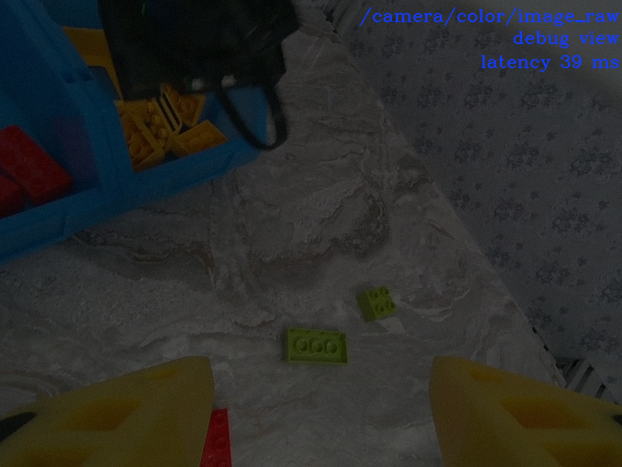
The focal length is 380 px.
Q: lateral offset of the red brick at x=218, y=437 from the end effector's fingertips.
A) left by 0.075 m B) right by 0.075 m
A)
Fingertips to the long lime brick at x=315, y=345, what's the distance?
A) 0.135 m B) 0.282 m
B)
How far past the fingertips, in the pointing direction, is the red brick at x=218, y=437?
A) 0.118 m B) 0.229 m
A)
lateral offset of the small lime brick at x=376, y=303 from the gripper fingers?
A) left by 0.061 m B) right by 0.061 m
B)
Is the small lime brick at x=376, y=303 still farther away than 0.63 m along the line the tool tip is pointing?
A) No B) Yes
A)
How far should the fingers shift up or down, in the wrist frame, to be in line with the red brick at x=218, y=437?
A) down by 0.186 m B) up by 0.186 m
A)
